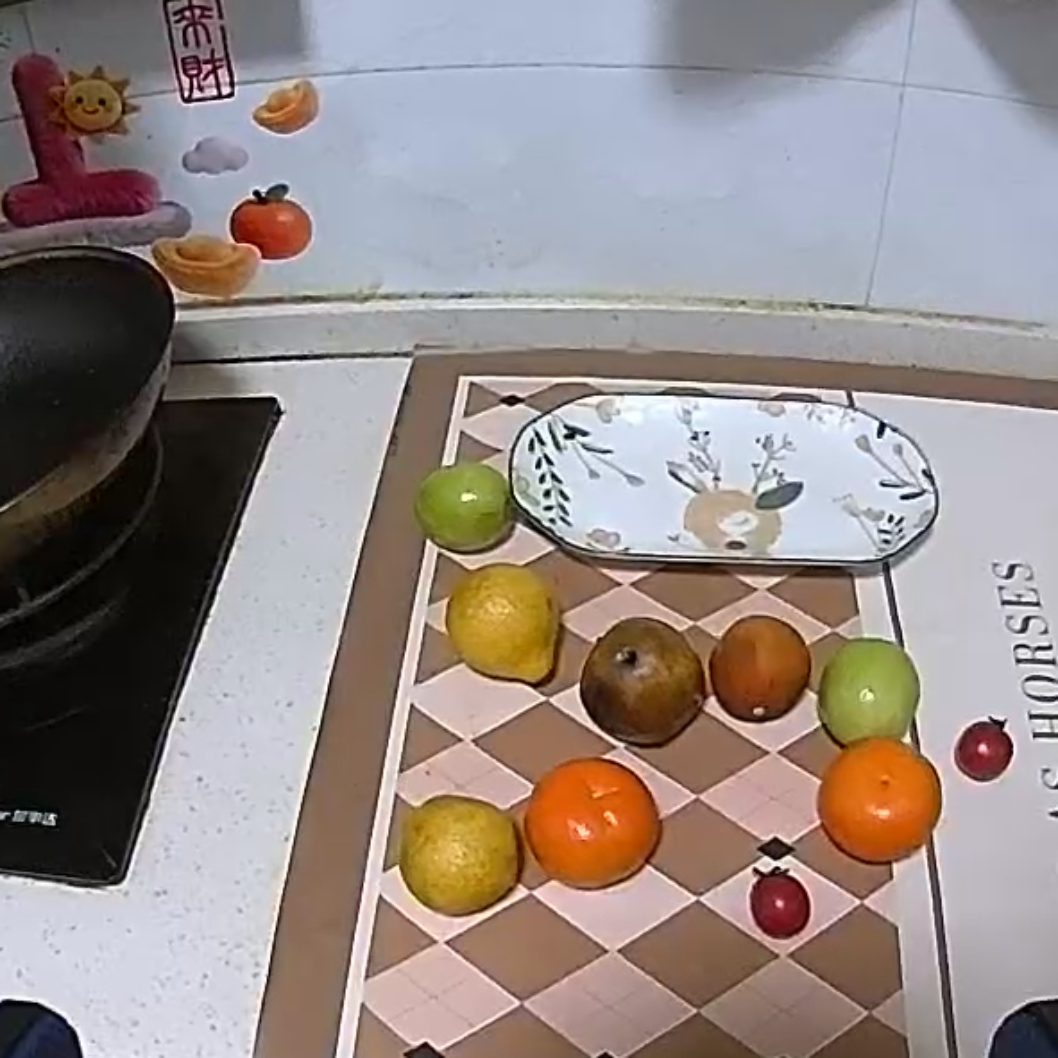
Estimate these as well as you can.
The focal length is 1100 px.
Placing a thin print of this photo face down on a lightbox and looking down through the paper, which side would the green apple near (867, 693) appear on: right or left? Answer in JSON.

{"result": "left"}

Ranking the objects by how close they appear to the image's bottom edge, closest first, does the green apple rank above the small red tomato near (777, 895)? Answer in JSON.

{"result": "no"}

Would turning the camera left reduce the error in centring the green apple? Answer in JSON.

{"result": "no"}

